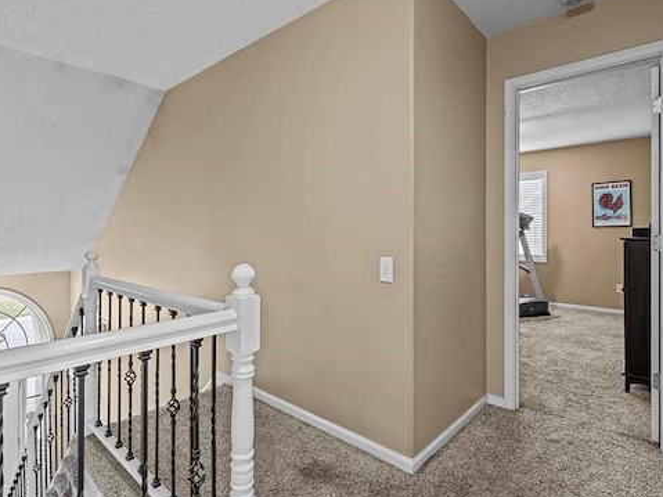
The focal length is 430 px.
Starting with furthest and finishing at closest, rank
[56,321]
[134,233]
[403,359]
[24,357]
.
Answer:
1. [56,321]
2. [134,233]
3. [403,359]
4. [24,357]

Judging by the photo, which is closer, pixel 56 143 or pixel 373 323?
pixel 373 323

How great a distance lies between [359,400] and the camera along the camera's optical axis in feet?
7.46

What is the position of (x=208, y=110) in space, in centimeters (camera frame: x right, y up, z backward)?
(-95, 106, -331)

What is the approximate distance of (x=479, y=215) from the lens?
2.74m

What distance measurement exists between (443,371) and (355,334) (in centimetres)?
52

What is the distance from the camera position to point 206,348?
3.58 m

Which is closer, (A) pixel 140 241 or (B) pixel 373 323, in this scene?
(B) pixel 373 323

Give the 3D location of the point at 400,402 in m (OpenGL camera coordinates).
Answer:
(0.33, -0.75, -2.09)

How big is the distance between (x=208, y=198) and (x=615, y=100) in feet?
13.4

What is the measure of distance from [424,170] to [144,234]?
9.86ft

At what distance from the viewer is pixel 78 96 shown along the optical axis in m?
3.34

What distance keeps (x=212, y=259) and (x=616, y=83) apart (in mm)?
3919

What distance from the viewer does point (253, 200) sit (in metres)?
2.91

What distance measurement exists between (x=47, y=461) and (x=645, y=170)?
7.21m

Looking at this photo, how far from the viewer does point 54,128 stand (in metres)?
3.46

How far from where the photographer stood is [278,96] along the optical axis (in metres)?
2.71

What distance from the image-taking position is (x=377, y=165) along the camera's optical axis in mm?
2182

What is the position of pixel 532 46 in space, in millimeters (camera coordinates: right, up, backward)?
(1205, 1215, -2687)

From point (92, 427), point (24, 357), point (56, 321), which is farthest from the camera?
point (56, 321)

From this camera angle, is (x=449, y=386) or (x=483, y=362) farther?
(x=483, y=362)

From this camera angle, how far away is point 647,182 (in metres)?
5.87

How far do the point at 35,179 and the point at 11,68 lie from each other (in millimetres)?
1114
